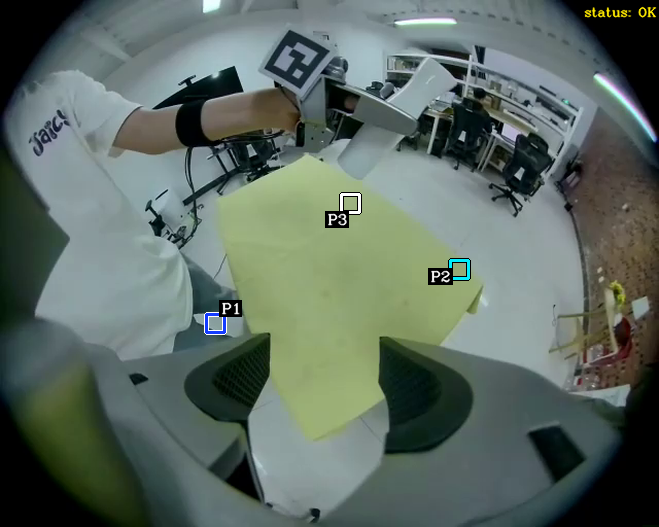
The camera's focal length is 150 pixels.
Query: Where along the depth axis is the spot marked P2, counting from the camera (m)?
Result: approx. 0.362 m
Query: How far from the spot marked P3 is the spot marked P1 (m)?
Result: approx. 1.315 m
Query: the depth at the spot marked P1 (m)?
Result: approx. 1.056 m
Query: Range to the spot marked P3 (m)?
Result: approx. 0.532 m
